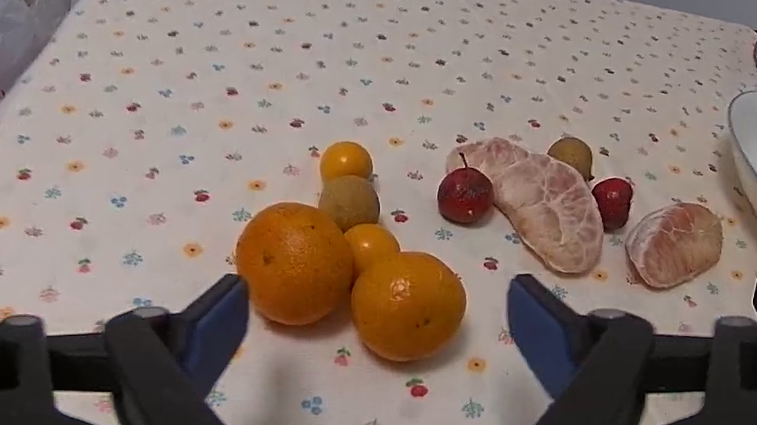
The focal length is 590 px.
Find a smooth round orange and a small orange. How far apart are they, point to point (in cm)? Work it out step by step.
Smooth round orange: pixel (294, 258), depth ~ 19.2 cm
Small orange: pixel (342, 158), depth ~ 25.9 cm
Difference in the image plane ~ 3.4 cm
Depth difference = 25.9 - 19.2 = 6.7 cm
Distance = sqrt(difference in the image plane**2 + depth difference**2) = sqrt(3.4**2 + 6.7**2) = 7.5 cm
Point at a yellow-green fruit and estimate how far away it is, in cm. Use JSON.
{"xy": [350, 201], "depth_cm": 23.6}
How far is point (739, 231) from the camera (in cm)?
29.2
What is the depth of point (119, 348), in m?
0.08
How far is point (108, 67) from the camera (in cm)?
32.0
